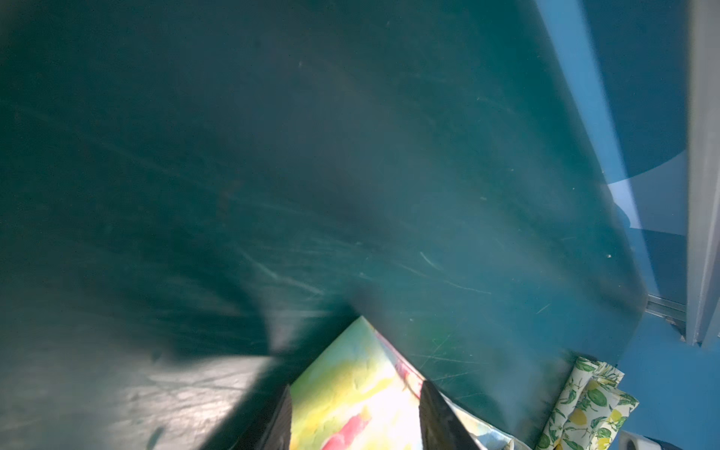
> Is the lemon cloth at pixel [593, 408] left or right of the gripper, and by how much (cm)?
right by 33.4
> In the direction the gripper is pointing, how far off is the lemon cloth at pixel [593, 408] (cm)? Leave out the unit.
15.0
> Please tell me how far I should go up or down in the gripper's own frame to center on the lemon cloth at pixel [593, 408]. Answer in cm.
down by 25.7
